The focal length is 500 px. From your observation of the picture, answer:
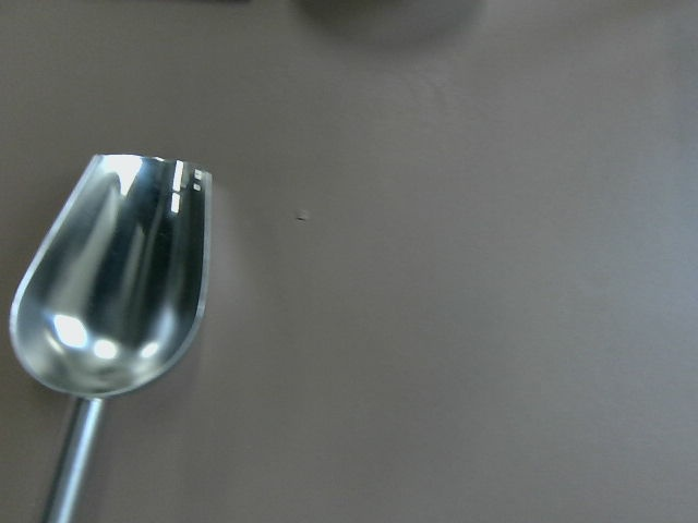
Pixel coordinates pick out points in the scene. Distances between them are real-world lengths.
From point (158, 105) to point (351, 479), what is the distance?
260 mm

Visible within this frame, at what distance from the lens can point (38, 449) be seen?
0.952 feet

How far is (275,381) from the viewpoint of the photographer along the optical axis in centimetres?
29.8

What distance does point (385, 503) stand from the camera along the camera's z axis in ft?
0.947

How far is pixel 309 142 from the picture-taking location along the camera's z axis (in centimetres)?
32.2

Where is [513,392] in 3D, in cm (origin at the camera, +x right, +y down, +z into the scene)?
(9.6, 7.9, 29.9)

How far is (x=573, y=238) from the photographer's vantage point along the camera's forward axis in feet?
1.031

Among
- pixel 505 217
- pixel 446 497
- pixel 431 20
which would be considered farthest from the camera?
pixel 431 20

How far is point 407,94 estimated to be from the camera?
32.8 cm

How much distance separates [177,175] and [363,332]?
5.78 inches

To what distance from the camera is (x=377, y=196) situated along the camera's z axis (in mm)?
317

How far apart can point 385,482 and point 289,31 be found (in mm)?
289

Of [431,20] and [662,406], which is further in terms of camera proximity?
[431,20]

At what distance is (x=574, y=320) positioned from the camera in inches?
12.06

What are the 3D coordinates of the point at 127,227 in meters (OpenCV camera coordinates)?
(-0.127, -0.019, 0.288)

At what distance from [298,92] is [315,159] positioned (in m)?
0.047

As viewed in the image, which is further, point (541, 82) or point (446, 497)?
point (541, 82)

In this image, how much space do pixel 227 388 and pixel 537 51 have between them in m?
0.293

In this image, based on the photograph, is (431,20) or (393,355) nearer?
(393,355)

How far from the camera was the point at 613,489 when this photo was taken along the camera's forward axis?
291 millimetres

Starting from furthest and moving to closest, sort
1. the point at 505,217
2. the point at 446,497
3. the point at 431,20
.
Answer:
the point at 431,20 > the point at 505,217 > the point at 446,497

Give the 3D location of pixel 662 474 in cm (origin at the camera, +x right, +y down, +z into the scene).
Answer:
(18.2, 12.5, 29.3)

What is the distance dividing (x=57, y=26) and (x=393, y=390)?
1.052 ft
